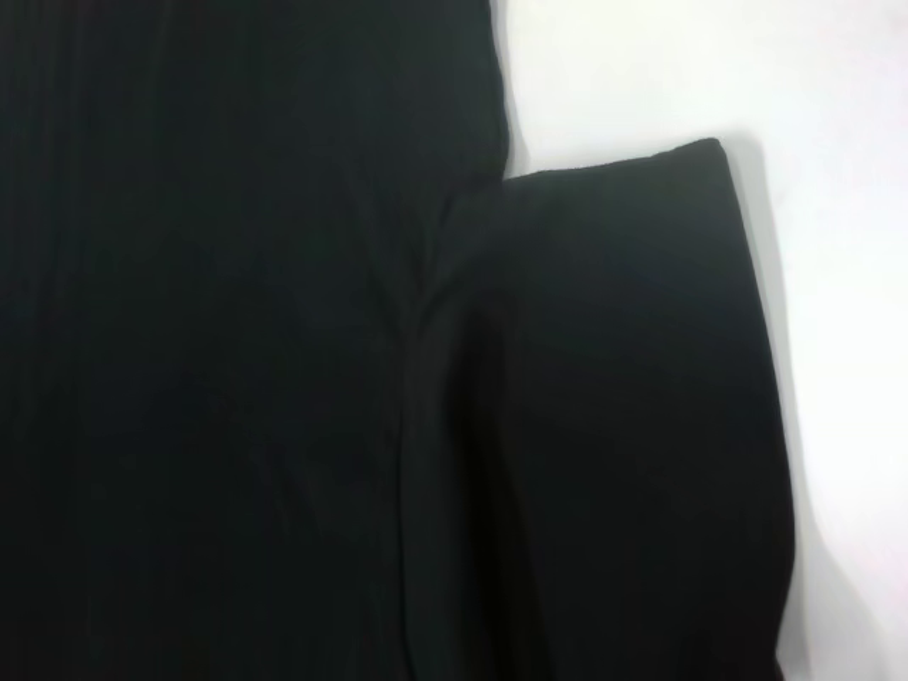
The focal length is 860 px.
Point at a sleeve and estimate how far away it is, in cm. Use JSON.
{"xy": [609, 424], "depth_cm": 24.7}
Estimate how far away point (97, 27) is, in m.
0.45
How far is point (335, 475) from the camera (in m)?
0.29
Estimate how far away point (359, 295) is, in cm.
30.7
